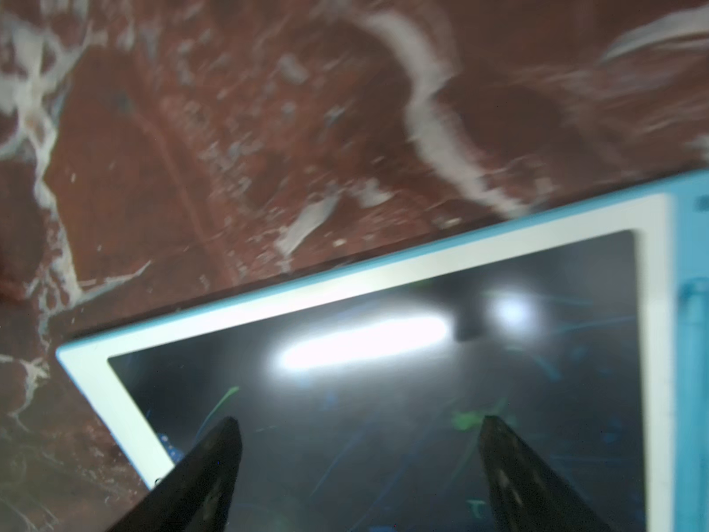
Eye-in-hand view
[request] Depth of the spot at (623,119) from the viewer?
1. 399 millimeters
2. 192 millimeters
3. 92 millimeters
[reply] 3. 92 millimeters
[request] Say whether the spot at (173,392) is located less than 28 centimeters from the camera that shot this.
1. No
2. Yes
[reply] 2. Yes
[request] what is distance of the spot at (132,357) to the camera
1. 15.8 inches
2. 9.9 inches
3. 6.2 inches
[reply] 3. 6.2 inches
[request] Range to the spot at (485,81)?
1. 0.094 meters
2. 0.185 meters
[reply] 1. 0.094 meters
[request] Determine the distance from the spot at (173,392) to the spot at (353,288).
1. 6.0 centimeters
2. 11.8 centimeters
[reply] 2. 11.8 centimeters
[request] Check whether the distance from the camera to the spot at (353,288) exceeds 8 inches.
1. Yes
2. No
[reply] 2. No
